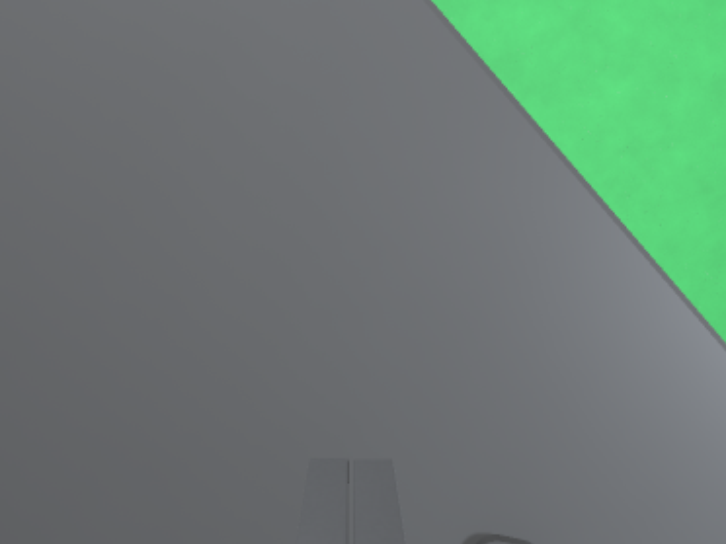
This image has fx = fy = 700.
### How much larger is the depth of the spot at pixel (594,517) than that of the spot at pixel (22,268) in metres?
0.040

### How much larger is the depth of the spot at pixel (707,500) than that of the spot at pixel (278,6) in metres?
0.064

### How much larger is the depth of the spot at pixel (680,231) than that of the spot at pixel (147,486) in metres?
0.838

### How far back from the lens is the spot at pixel (162,465) in metres?
0.256

